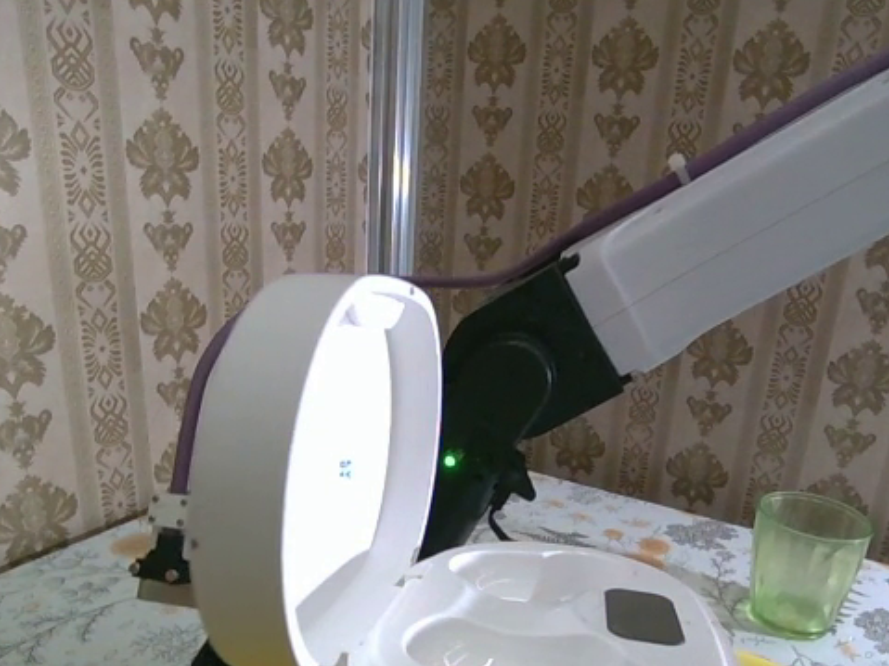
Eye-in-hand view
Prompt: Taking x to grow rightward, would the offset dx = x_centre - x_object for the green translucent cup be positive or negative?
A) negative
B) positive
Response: A

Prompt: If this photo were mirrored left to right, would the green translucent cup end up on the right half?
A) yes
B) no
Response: B

